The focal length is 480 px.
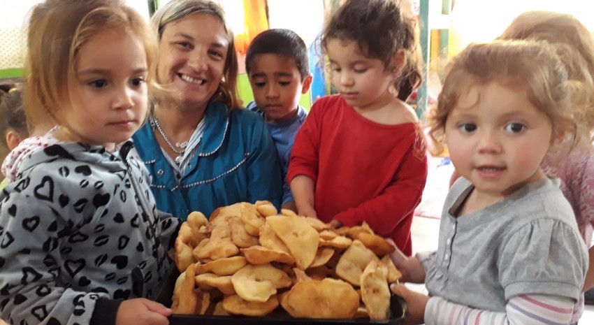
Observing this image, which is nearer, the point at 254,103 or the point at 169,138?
the point at 169,138

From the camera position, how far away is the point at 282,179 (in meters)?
1.42

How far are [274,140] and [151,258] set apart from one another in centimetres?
65

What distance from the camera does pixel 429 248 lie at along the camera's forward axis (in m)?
2.42

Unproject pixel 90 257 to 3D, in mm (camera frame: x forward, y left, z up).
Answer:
(847, 368, -169)

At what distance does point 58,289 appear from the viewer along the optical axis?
2.51 ft

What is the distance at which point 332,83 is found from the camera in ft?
4.15

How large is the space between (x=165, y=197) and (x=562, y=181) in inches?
37.0

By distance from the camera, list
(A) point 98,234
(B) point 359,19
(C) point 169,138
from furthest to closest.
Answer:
(C) point 169,138
(B) point 359,19
(A) point 98,234

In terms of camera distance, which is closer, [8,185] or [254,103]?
[8,185]

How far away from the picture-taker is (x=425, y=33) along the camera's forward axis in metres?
2.54

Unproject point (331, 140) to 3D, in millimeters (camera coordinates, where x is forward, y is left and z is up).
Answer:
(1243, -90, 58)

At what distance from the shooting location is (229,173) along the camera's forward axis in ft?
4.33

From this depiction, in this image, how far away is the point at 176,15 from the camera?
131 centimetres

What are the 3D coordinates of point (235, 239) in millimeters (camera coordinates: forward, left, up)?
(882, 115, -143)

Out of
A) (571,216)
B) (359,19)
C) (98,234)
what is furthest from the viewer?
(359,19)

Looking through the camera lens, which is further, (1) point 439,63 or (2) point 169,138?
(2) point 169,138

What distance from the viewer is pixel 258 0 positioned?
296 centimetres

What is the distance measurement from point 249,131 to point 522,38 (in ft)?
2.42

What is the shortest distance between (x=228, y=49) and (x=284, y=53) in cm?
16

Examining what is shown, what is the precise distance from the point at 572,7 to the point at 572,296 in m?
1.84

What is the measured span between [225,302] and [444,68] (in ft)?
1.78

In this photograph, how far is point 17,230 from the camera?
739mm
